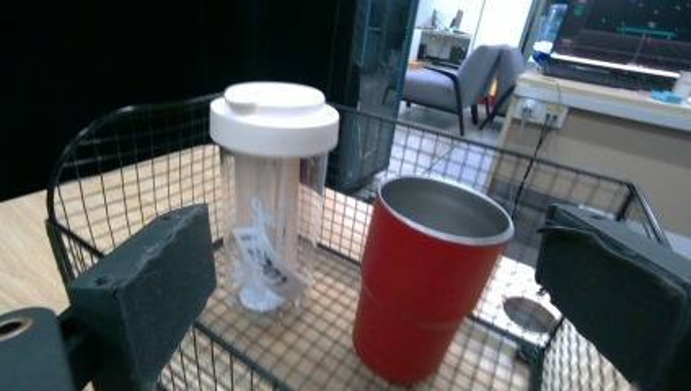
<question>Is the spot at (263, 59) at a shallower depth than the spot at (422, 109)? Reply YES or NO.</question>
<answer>YES</answer>
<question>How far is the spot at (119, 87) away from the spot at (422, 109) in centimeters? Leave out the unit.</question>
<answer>302.6</answer>
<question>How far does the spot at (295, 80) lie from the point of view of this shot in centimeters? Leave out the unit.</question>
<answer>145.4</answer>
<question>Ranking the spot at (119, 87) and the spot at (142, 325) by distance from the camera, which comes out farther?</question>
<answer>spot at (119, 87)</answer>
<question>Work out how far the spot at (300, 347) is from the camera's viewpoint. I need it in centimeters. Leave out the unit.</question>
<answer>28.0</answer>
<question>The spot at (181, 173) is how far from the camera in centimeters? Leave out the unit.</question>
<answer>53.1</answer>
